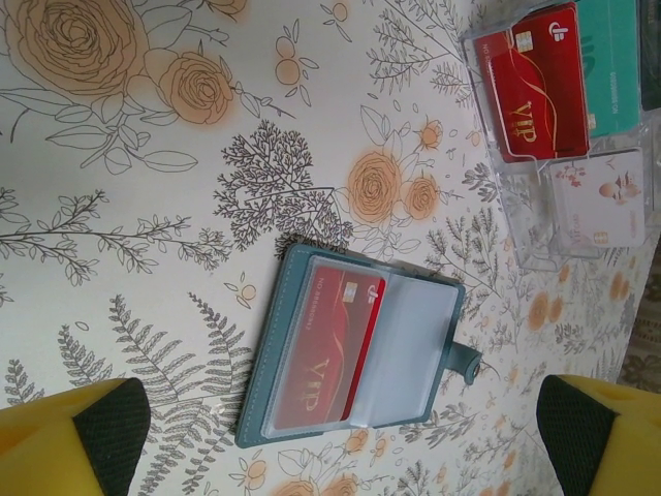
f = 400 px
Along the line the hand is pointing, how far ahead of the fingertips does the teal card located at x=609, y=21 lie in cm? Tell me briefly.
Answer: 19 centimeters in the pointing direction.
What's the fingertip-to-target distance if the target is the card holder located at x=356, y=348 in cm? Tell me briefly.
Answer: About 14 centimeters from the card holder located at x=356, y=348.
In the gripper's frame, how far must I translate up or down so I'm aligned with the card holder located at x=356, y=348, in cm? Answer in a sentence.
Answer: In the gripper frame, the vertical correction needed to align with the card holder located at x=356, y=348 is 8 centimeters down.
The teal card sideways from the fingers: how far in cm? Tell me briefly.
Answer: Roughly 15 centimeters right.
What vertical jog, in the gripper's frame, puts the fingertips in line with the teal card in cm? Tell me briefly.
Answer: Approximately 9 centimeters up.
